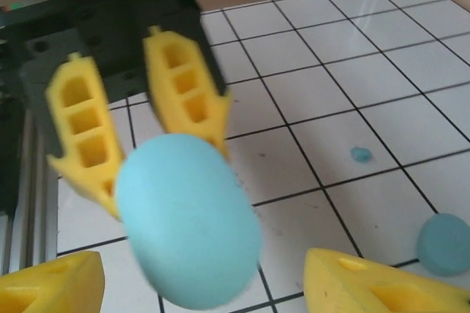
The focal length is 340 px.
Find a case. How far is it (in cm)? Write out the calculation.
Pixel: (444, 246)
Endpoints: (442, 213), (442, 276)
Size in pixels = 276 - 213 = 63 px
Actual size: about 5.9 cm
Depth = focal length * actual size / size in pixels = 340 * 5.9 / 63 = 31.8 cm
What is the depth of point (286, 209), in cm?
36.8
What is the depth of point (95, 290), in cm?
8.8
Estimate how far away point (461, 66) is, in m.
0.494
